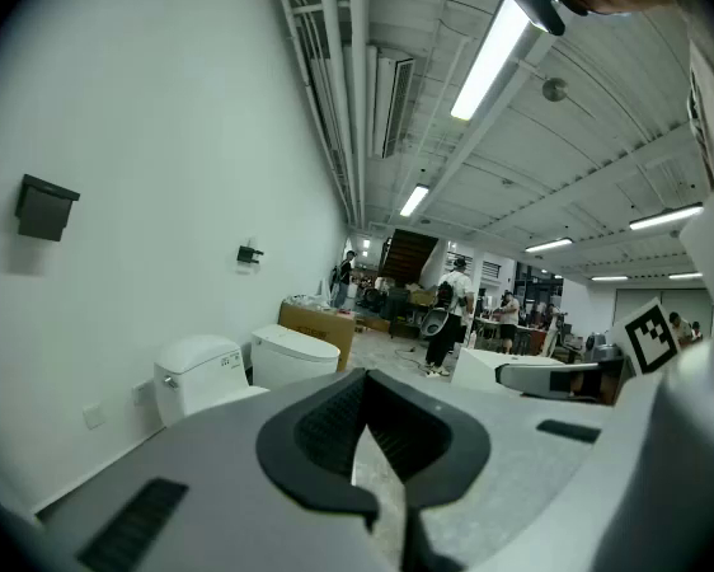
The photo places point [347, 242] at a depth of 4.69 m.
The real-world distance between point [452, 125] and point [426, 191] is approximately 1.01 m.
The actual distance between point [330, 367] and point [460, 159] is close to 2.64 m.
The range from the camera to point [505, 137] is 1.46 m.
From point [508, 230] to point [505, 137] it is 2.79 m.
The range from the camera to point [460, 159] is 1.88 m.
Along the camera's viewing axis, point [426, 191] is 2.50 m out.
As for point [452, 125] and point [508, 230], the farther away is point [508, 230].
